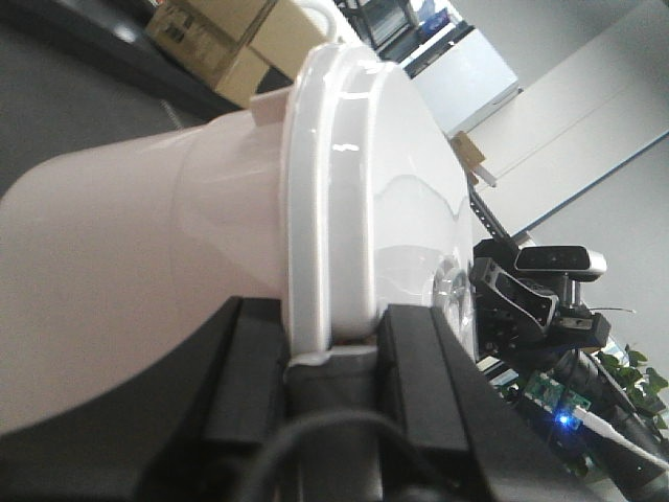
**Question:** Distance of the bin at pixel 158,263 relative to pixel 182,31? Give it in centimeters. Format: JSON
**Answer:** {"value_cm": 98.5}

**Question:** How far is pixel 470,419 from where the picture was taken? Give it in centimeters. Format: JSON
**Answer:** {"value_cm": 7.6}

**Question:** Pixel 211,244 closer than 5.8 cm to the lens? Format: JSON
**Answer:** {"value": false}

